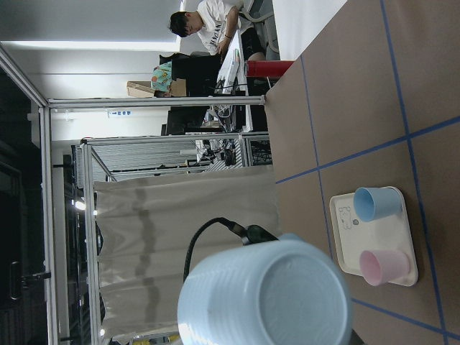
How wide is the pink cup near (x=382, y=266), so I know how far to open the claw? 0.068 metres
